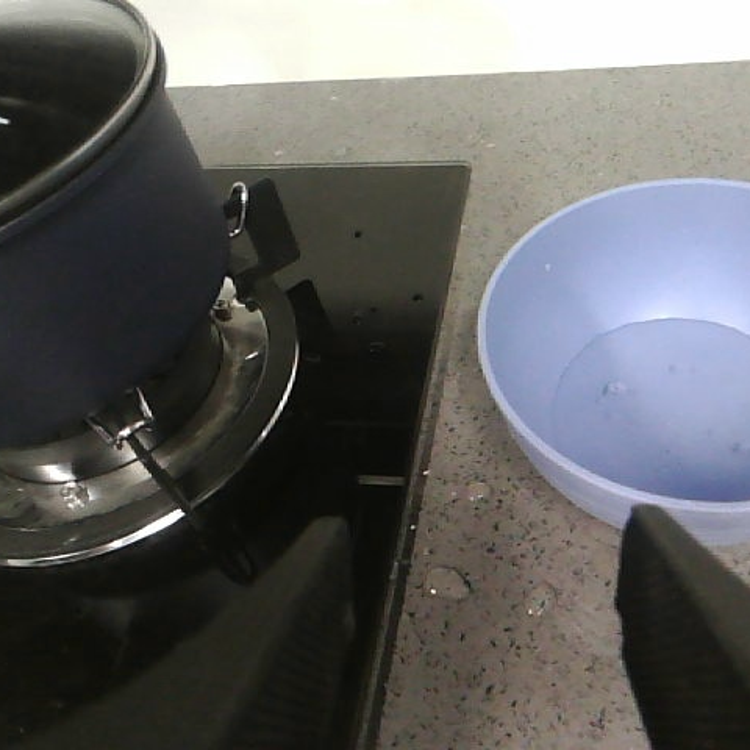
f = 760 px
- If I crop the image to keep only what lies left of the gripper, will the burner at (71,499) still be in the crop?
= yes
- Would at least one of these be false in the camera view: 'the burner is right of the gripper', 'the gripper is left of the burner'?
= yes
